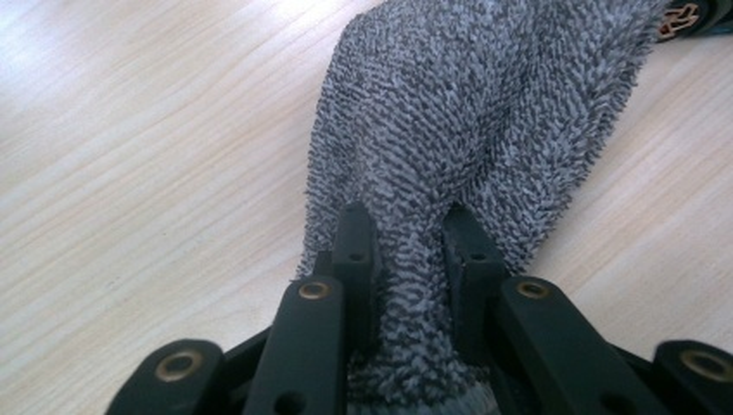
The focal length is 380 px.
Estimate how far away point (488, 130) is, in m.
0.097
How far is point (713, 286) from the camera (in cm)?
12.4
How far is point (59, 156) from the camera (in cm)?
18.4
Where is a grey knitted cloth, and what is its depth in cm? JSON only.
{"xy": [478, 87], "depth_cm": 9.5}
